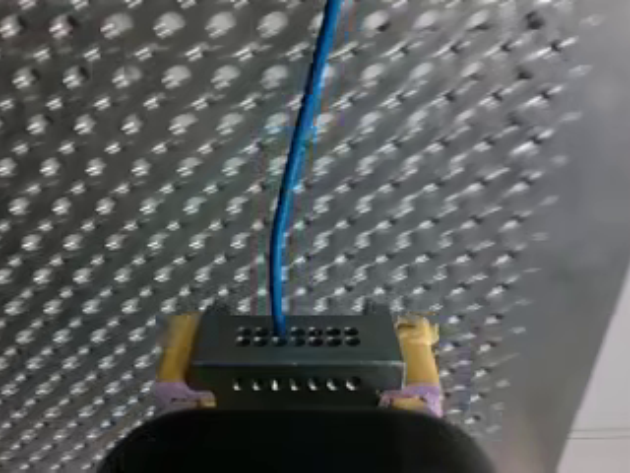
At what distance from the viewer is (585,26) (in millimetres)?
233

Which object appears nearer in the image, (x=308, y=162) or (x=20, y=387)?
(x=308, y=162)

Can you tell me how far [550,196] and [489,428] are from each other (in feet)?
0.498

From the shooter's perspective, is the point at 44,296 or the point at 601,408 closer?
the point at 44,296

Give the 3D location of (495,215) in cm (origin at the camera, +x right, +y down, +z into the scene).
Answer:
(8.2, -0.9, 27.4)

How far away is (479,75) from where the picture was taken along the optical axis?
0.241m

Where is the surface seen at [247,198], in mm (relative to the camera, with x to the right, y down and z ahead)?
(-31, -17, 266)

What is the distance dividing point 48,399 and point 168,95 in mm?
194

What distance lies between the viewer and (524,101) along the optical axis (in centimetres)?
24.7

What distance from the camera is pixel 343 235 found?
0.911ft

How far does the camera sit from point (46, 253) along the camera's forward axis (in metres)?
0.277

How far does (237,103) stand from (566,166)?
14.4 cm

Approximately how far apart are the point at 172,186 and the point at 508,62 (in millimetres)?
149

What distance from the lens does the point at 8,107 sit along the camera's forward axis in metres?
0.239

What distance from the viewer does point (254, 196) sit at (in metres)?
0.265

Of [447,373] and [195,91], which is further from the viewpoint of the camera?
[447,373]

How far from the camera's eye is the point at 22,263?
279 mm

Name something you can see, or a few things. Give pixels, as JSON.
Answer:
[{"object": "black connector", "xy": [300, 353]}]
